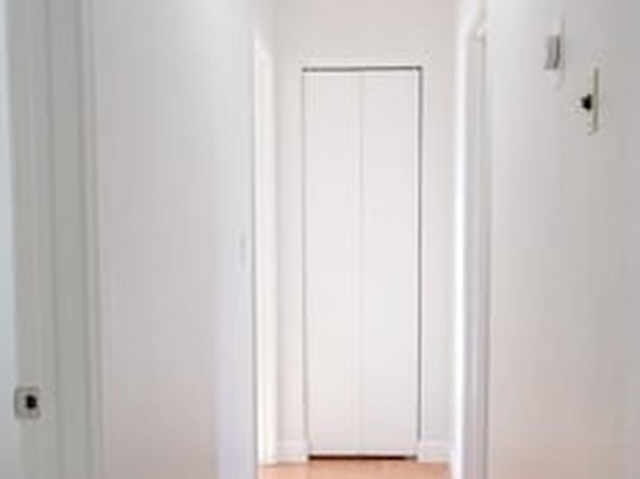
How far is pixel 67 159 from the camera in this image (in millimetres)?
1569

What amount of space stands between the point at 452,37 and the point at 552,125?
2.70 metres

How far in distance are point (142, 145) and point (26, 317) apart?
1.95ft

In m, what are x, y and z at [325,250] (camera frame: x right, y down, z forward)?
(0.03, 0.07, 4.73)

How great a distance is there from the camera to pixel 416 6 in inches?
186

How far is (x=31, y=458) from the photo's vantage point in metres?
1.54

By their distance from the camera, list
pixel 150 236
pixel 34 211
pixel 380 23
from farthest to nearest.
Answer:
pixel 380 23 → pixel 150 236 → pixel 34 211

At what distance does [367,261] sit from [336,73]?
3.35 ft

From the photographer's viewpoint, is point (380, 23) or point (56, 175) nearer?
point (56, 175)

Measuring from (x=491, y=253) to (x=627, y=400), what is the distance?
174cm

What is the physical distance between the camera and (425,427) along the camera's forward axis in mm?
4735

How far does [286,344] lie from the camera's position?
15.6 ft

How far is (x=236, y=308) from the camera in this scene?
3444 mm

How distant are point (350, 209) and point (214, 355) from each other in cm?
195

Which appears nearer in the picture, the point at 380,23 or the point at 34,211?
the point at 34,211

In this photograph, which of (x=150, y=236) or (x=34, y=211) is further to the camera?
(x=150, y=236)

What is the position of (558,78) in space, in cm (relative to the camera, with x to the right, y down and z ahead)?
(56, -37, 205)

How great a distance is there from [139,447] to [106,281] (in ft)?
1.51

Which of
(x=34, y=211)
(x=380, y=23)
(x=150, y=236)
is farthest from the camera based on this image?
(x=380, y=23)

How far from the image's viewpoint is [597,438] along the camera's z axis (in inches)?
64.7

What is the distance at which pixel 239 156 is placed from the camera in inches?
141

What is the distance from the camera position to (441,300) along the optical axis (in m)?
4.72

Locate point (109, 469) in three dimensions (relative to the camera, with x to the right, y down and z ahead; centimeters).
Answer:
(-41, 45, 167)
